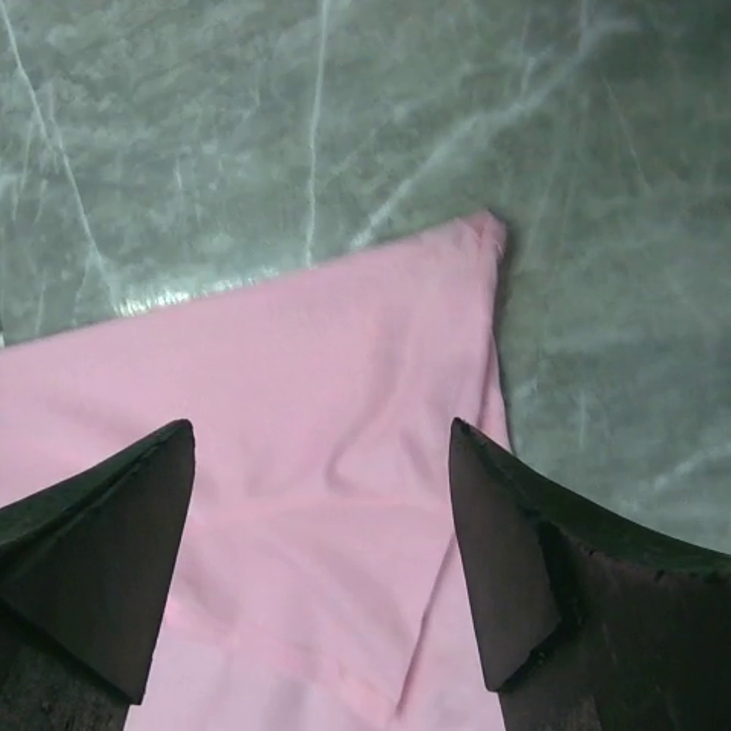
The approach depth from the fingertips to the pink cloth @ 319,616 is about 22 millimeters.
